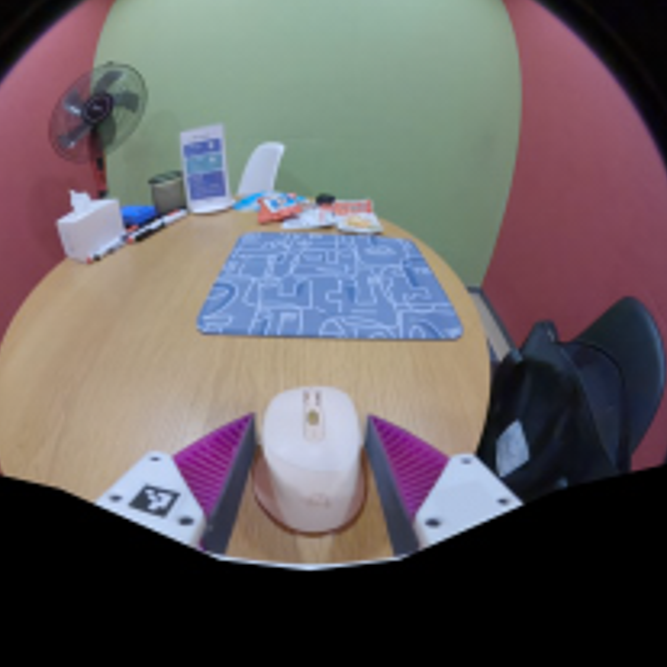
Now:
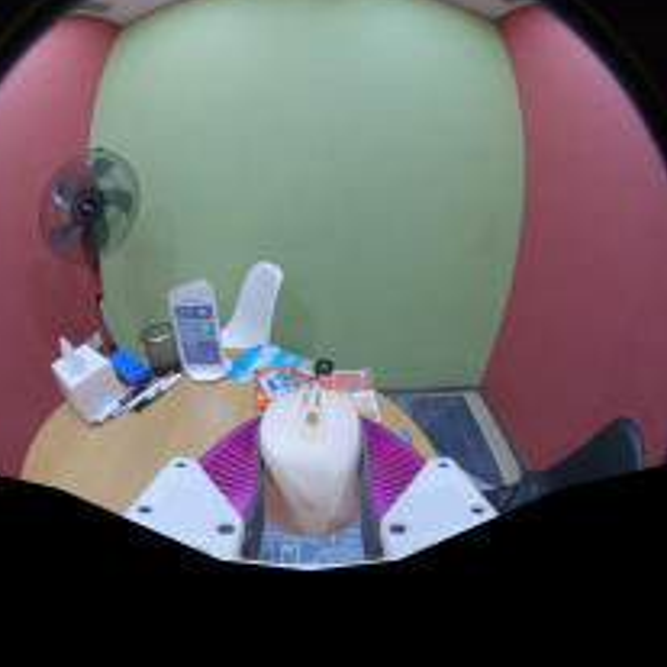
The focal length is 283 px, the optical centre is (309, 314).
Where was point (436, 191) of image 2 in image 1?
[433, 92]
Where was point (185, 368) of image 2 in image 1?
[189, 206]
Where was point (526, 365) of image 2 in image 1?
[527, 265]
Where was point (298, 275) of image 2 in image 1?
[298, 159]
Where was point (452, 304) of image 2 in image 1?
[452, 197]
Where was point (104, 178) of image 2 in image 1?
[113, 86]
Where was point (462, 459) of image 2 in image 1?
hidden
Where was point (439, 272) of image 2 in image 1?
[438, 164]
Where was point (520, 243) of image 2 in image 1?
[518, 151]
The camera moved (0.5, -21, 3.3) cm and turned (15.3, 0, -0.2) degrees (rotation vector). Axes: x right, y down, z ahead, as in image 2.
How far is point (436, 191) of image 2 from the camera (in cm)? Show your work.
In image 1: (433, 92)
Lens distortion: too large to triangulate
Depth by eye ≈ 112.5 cm
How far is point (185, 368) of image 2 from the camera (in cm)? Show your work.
In image 1: (189, 206)
Lens distortion: too large to triangulate
Depth by eye ≈ 57.7 cm
